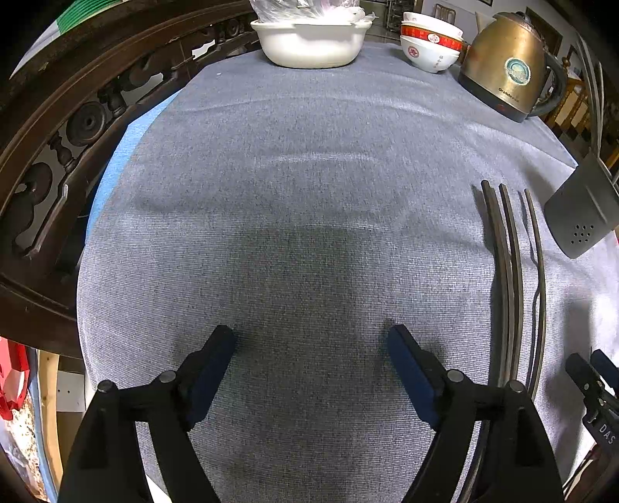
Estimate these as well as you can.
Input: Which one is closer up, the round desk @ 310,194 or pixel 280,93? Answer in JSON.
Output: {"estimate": "round desk @ 310,194"}
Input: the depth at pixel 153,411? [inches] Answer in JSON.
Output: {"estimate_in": 2.0}
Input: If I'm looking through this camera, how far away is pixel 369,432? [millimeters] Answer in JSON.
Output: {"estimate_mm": 98}
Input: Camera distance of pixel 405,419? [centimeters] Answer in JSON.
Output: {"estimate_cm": 10.0}
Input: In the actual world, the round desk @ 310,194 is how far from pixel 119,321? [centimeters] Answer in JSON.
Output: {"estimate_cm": 15.9}
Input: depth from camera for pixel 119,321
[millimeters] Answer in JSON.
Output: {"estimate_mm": 120}
